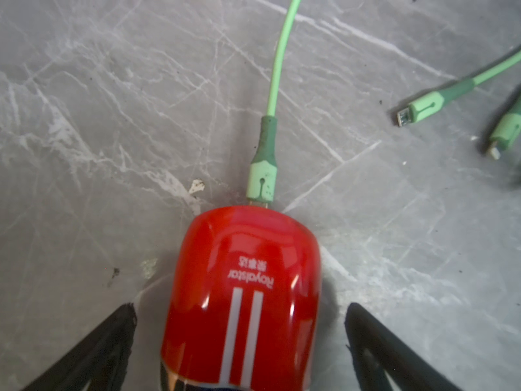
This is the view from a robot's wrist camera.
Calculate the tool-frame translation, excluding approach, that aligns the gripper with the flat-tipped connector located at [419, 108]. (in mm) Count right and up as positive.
82, 74

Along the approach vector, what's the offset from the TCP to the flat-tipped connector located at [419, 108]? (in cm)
4.4

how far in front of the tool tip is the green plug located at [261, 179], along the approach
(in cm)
2.8

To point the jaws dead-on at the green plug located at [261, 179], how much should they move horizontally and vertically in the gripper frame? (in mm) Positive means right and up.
9, 48

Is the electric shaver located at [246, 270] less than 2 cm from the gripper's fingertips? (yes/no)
no

